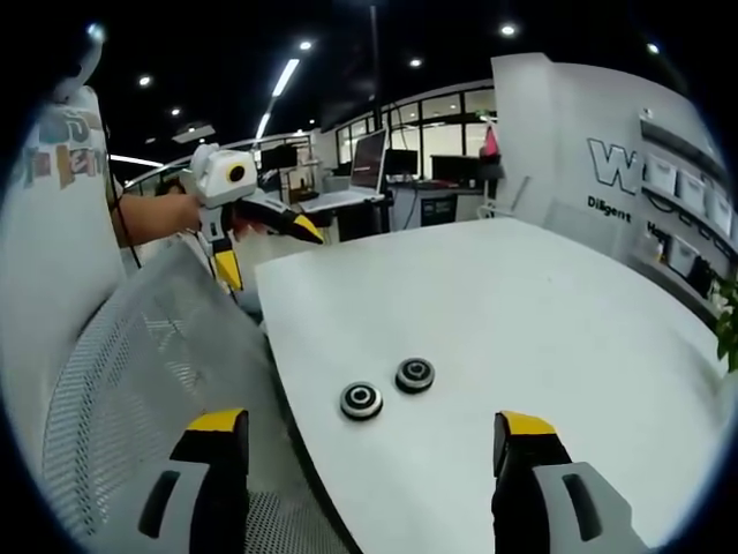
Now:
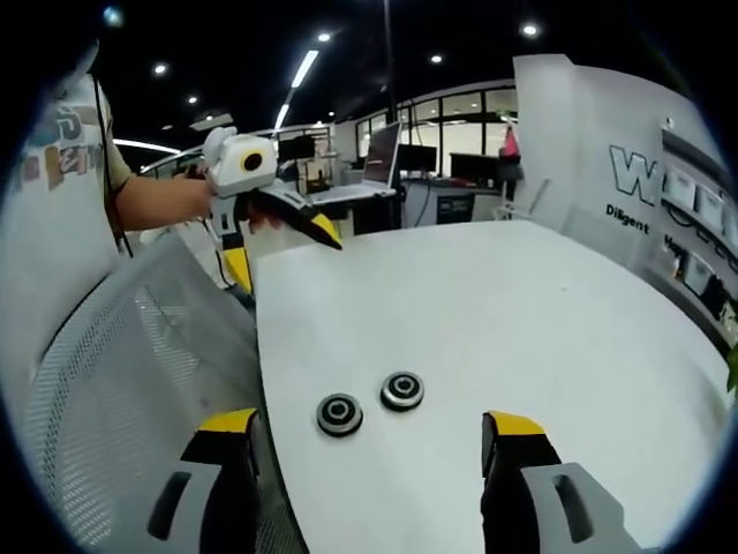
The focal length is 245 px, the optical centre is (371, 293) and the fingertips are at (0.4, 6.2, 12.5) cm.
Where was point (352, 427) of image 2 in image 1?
[373, 411]
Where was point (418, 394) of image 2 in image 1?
[429, 376]
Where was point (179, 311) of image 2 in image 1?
[192, 318]
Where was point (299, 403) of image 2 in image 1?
[321, 391]
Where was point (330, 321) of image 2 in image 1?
[337, 318]
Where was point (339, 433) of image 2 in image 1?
[362, 417]
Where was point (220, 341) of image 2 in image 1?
[232, 344]
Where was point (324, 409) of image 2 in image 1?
[347, 395]
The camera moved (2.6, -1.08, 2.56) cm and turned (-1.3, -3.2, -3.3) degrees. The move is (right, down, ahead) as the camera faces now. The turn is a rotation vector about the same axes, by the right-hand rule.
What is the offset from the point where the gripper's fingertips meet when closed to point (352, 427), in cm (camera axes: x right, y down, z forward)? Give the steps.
Match in image 1: (373, 411)
Lens distortion: too large to triangulate
Estimated depth ≈ 19.4 cm
Right of the camera ≈ -1.7 cm
Down from the camera ≈ 11.9 cm
Offset = (right, down, depth) - fingertips = (-1.7, 11.9, 19.4) - (0.4, 6.2, 12.5) = (-2.1, 5.7, 6.9) cm
Between the fingers? no
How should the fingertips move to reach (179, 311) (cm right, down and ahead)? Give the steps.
Match in image 1: (192, 318)
Lens distortion: too large to triangulate
Estimated depth ≈ 22.3 cm
Right of the camera ≈ -22.8 cm
Down from the camera ≈ 2.1 cm
Offset = (right, down, depth) - fingertips = (-22.8, 2.1, 22.3) - (0.4, 6.2, 12.5) = (-23.2, -4.1, 9.8) cm
Between the fingers? no
